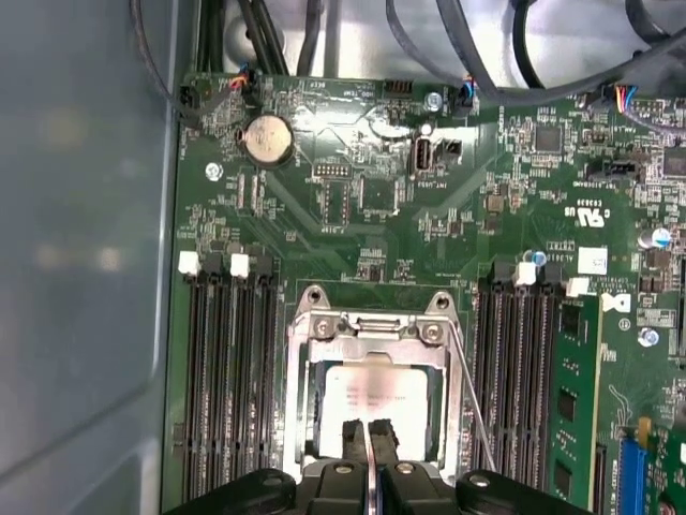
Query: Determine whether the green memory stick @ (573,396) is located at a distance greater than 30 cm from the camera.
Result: Nope
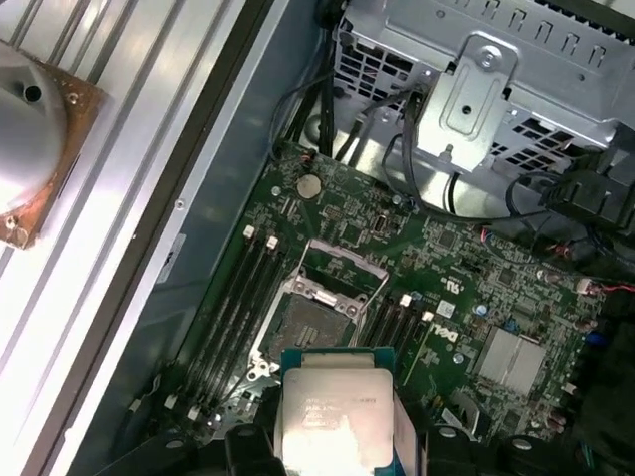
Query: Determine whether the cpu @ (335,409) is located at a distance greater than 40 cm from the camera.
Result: Nope
